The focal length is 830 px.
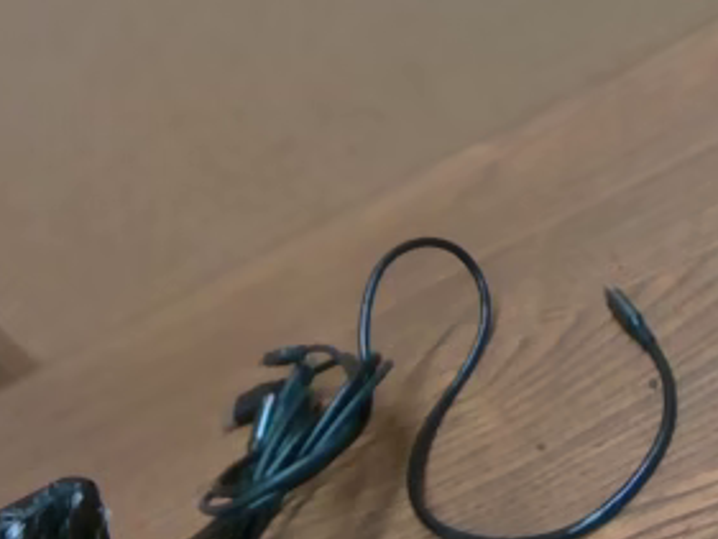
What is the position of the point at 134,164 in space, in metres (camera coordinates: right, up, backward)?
(-0.165, 0.080, -0.670)

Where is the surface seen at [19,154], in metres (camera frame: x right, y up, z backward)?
(-0.249, 0.088, -0.679)

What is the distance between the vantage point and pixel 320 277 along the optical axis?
1.955ft

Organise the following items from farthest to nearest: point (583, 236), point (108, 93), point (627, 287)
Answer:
point (108, 93), point (583, 236), point (627, 287)

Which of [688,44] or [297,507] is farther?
[688,44]

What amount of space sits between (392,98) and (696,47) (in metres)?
0.221

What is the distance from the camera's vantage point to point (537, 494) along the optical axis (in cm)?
31.9

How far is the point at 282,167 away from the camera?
0.656 meters

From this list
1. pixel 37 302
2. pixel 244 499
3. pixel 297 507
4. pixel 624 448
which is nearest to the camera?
pixel 624 448

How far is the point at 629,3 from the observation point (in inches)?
21.84

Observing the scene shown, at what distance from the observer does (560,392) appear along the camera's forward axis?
354mm

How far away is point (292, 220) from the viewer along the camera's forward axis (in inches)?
26.73

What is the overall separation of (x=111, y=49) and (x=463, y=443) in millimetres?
408

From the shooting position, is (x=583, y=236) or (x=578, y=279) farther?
(x=583, y=236)

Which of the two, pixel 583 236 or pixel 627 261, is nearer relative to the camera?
pixel 627 261

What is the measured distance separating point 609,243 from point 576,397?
0.344 feet

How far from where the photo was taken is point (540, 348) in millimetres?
386

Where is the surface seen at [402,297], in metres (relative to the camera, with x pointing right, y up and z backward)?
(0.028, -0.017, -0.502)

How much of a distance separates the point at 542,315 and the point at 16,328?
1.711 feet

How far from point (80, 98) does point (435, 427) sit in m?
0.402

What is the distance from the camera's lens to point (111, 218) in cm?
69.8

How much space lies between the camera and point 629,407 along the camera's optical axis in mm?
322

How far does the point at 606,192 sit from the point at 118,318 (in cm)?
45.4
